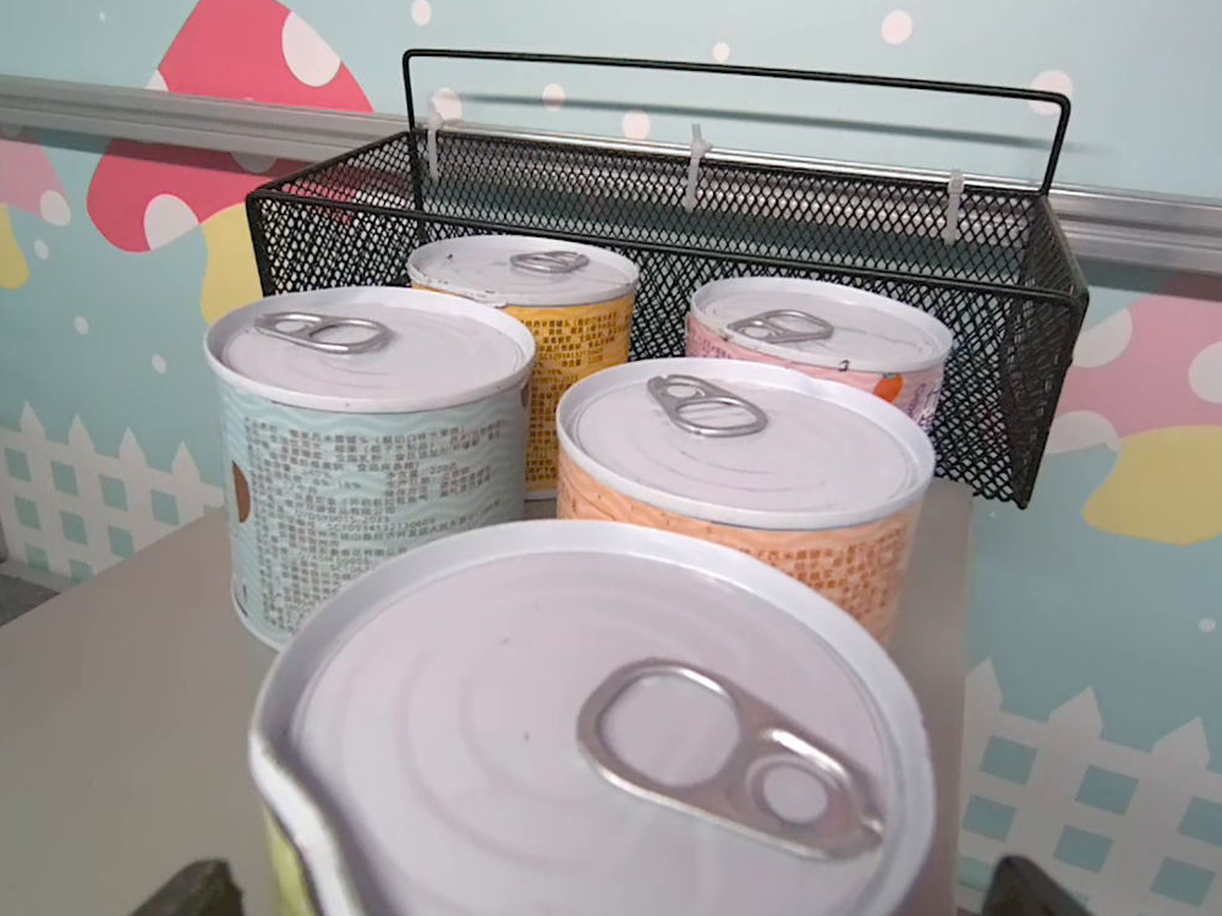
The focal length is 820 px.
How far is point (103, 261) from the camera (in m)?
0.68
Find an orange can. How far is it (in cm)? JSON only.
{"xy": [748, 455], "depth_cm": 16.0}
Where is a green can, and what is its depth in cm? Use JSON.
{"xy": [593, 761], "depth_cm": 8.7}
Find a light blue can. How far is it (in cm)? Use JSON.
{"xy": [373, 388], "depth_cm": 17.6}
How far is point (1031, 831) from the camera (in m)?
0.57
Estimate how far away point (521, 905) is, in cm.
7.3
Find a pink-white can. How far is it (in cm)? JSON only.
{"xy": [756, 327], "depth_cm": 23.4}
